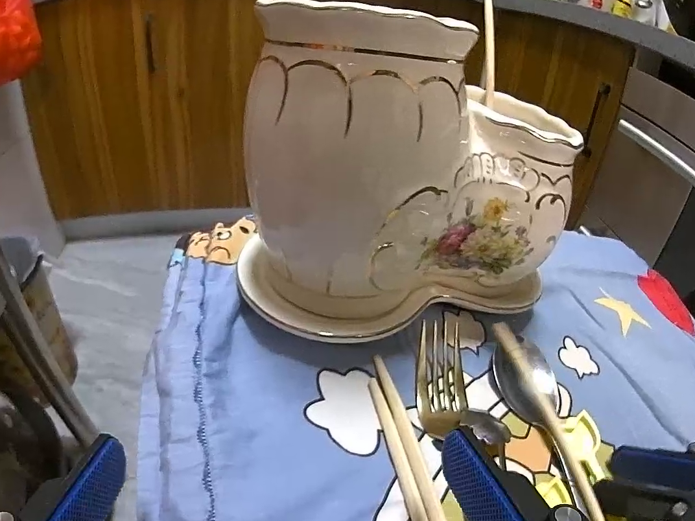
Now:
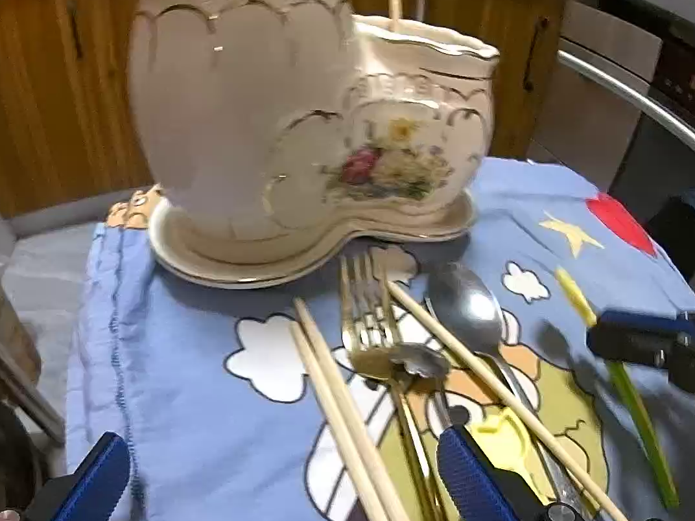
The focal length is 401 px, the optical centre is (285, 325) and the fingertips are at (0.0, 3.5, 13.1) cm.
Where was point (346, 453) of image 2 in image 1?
[412, 506]
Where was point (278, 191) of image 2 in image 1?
[381, 256]
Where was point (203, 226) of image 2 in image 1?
[301, 278]
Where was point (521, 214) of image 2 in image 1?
[580, 290]
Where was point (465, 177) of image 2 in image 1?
[541, 256]
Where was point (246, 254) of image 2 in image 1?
[334, 308]
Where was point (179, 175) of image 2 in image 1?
[284, 224]
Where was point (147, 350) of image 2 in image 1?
[229, 389]
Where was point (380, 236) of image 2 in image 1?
[456, 303]
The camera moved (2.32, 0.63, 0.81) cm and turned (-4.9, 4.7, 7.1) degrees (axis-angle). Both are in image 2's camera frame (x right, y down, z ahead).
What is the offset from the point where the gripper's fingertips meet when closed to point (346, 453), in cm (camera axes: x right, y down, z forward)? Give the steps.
Match in image 1: (412, 506)
Lens distortion: too large to triangulate
Depth ≈ 14.1 cm
Right of the camera ≈ 2.2 cm
Down from the camera ≈ 4.7 cm
Offset = (right, down, depth) - fingertips = (2.2, 4.7, 14.1) - (0.0, 3.5, 13.1) = (2.2, 1.2, 1.0) cm
Between the fingers? maybe
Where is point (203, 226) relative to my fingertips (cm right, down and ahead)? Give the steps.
Match in image 1: (301, 278)
Lens distortion: small
Without the rotation = (301, 278) rotated by (4.9, -4.7, -7.1) degrees = (260, 243)
Parallax in x = 260 - 203 = 57 px
Pixels from centre = 260 - 285 = -25 px
Depth = (focal length * move right - pixels from centre * move ahead) / parallax = (401 * 2.32 - (-25) * 0.81) / 57 = (930.32 - (-20.25)) / 57 = 950.57 / 57 = 16.7 cm
Right of the camera ≈ -3.6 cm
Down from the camera ≈ -4.3 cm
Offset = (right, down, depth) - fingertips = (-3.6, -4.3, 16.7) - (0.0, 3.5, 13.1) = (-3.6, -7.8, 3.6) cm
Between the fingers? no
